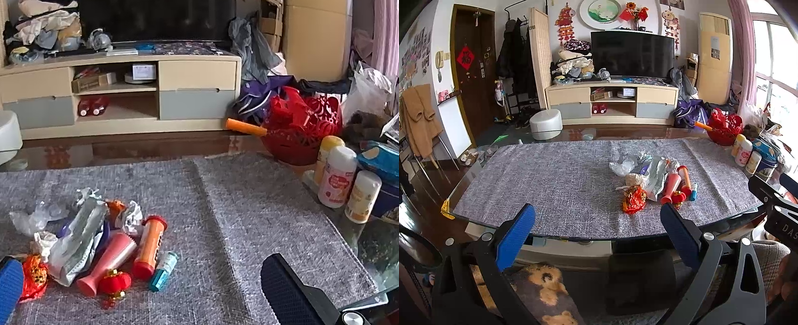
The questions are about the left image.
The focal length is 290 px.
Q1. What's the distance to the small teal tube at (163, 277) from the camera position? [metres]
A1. The camera is 0.3 meters from the small teal tube at (163, 277).

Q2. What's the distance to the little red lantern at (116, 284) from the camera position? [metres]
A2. The camera is 0.3 meters from the little red lantern at (116, 284).

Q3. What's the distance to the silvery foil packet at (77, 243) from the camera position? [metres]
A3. The camera is 0.3 meters from the silvery foil packet at (77, 243).

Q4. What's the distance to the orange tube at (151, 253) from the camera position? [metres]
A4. The camera is 0.4 meters from the orange tube at (151, 253).

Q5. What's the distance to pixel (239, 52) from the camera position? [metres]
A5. The camera is 1.7 meters from pixel (239, 52).

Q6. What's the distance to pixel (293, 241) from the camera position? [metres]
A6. The camera is 0.4 meters from pixel (293, 241).

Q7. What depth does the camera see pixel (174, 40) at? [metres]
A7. Maybe 1.9 meters.

